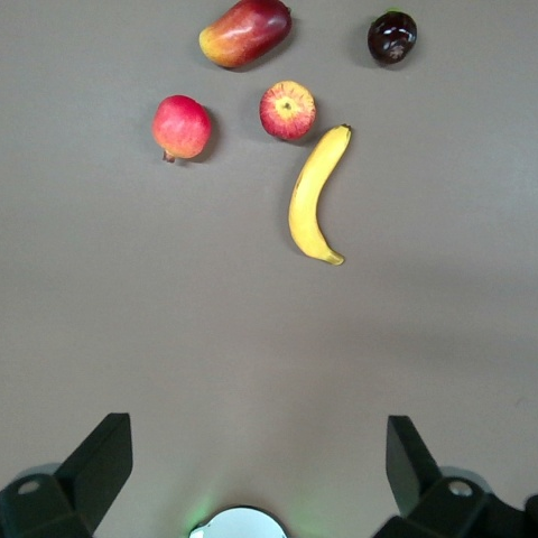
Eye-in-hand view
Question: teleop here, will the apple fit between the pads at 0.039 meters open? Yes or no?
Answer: no

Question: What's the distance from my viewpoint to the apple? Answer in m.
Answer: 0.55

